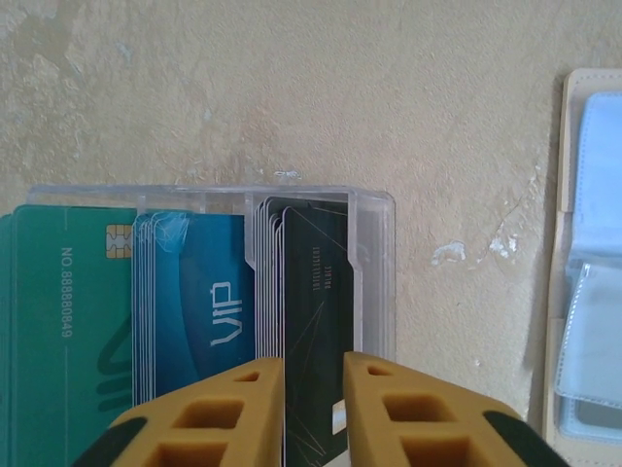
In the picture, would the dark card at (311, 272) be moved right or left to get to the glossy blue card at (209, 302)?
Answer:
Left
Look at the dark card at (311, 272): is the teal card at (68, 321) to its left or its right in the photo?
Answer:
Left
